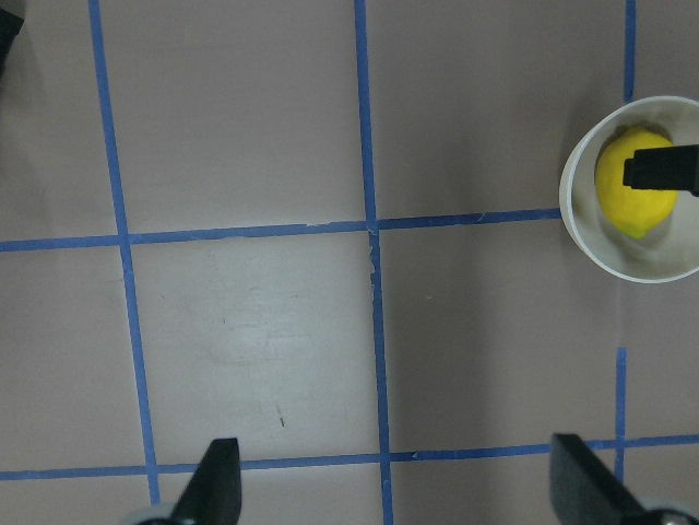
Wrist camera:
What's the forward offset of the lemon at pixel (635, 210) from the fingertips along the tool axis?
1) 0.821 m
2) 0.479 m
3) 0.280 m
3
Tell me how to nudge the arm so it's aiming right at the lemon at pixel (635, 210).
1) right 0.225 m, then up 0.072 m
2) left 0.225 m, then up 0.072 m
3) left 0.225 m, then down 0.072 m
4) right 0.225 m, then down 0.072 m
1
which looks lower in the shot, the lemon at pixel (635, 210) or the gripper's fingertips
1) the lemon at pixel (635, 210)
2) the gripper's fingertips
2
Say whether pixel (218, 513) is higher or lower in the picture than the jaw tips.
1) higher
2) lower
2
